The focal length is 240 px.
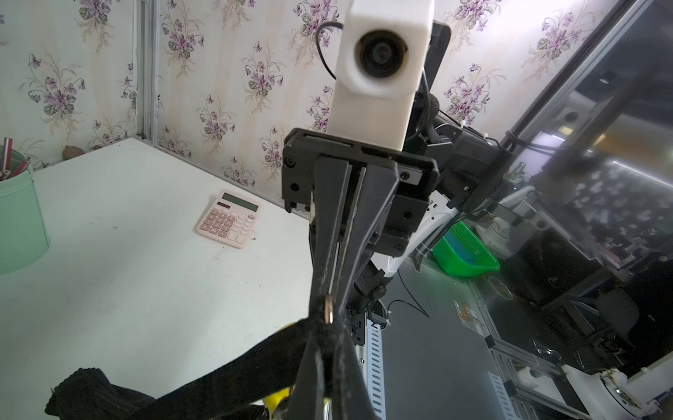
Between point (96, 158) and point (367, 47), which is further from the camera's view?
point (96, 158)

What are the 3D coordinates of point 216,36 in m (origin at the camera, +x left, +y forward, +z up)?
(0.320, 0.649, 0.440)

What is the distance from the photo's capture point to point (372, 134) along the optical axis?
0.484 ft

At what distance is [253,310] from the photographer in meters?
0.485

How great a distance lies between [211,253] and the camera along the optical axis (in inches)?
21.15

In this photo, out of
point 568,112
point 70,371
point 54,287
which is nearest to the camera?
point 70,371

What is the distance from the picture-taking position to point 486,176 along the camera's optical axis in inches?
14.73

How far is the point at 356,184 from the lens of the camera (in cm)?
12.8

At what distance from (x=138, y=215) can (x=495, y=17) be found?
3.069 feet

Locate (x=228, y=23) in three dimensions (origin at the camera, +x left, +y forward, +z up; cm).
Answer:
(27.8, 63.3, 46.2)

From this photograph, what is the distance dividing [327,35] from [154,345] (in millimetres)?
732

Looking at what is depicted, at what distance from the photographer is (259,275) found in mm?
550

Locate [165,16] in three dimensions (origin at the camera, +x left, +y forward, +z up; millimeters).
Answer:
(448, 635, 483)

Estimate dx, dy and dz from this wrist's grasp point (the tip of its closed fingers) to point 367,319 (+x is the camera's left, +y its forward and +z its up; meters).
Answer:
(-0.086, 0.475, -0.205)

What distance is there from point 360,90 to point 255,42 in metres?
0.698

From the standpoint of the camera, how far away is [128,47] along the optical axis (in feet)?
2.062

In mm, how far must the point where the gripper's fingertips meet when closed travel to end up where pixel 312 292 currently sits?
19

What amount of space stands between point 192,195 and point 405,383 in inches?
26.61

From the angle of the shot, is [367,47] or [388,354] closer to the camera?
[367,47]

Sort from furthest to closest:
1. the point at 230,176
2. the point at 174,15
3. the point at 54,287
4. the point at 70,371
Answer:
the point at 230,176
the point at 174,15
the point at 54,287
the point at 70,371

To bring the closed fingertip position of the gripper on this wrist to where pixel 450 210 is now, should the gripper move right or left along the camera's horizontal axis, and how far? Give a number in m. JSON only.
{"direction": "right", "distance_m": 0.212}

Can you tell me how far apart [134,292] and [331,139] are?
47.6 centimetres

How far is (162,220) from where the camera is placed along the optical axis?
54.6 centimetres

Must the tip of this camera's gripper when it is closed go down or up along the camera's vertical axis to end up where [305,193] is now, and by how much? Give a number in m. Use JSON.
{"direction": "up", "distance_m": 0.059}

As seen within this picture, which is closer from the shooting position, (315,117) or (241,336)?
(241,336)

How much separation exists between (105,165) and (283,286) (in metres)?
0.533

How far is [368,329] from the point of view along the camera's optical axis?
0.560 m
